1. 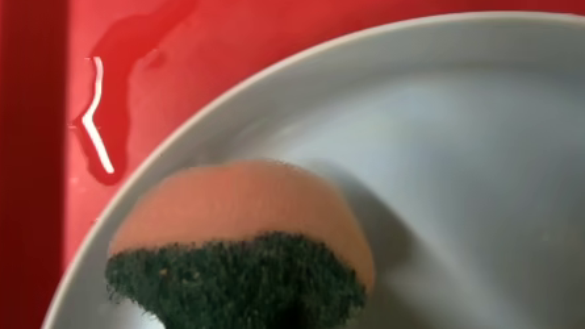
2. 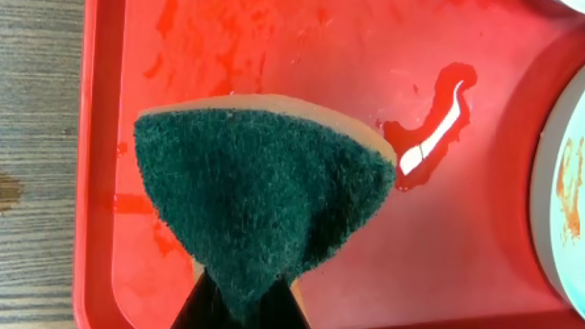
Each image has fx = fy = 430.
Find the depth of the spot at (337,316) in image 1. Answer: 8.6 cm
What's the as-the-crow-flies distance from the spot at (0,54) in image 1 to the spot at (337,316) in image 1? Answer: 9.9 cm
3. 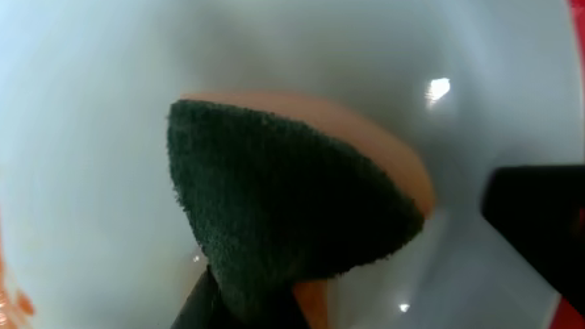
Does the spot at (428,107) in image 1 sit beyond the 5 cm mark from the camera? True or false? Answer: True
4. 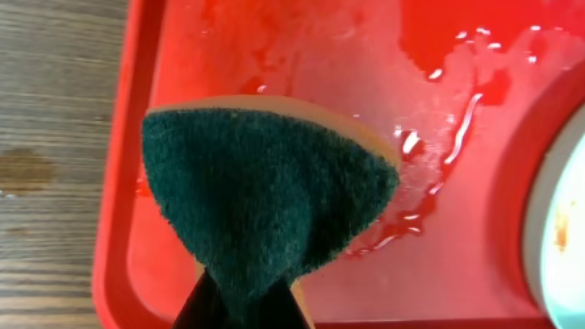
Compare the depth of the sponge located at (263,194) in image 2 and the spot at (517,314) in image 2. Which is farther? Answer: The spot at (517,314) in image 2
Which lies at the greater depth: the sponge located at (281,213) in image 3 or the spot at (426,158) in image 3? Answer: The spot at (426,158) in image 3
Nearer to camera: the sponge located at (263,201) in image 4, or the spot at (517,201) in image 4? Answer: The sponge located at (263,201) in image 4
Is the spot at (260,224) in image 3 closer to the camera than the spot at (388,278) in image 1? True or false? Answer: True
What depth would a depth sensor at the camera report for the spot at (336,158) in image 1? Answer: 10.4 cm
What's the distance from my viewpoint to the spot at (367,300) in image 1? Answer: 10.2 cm
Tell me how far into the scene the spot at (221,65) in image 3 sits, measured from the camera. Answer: 9.8 cm
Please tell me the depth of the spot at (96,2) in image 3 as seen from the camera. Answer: 8.4 cm
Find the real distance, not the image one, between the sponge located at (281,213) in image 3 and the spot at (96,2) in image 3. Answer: 5.9 cm
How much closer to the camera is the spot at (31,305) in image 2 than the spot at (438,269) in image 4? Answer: 8.7 cm
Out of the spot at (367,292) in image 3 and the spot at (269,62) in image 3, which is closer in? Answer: The spot at (269,62) in image 3
